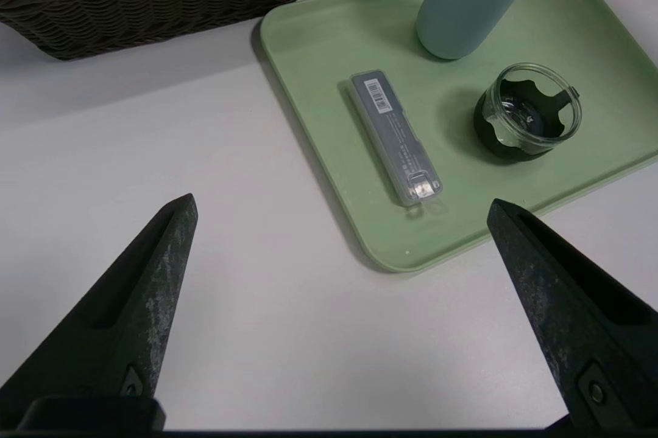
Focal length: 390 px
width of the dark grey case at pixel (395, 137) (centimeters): 3.6
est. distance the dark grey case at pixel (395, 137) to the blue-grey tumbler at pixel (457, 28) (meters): 0.114
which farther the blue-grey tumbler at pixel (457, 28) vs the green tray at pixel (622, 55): green tray
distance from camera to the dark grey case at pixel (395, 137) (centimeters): 32.7
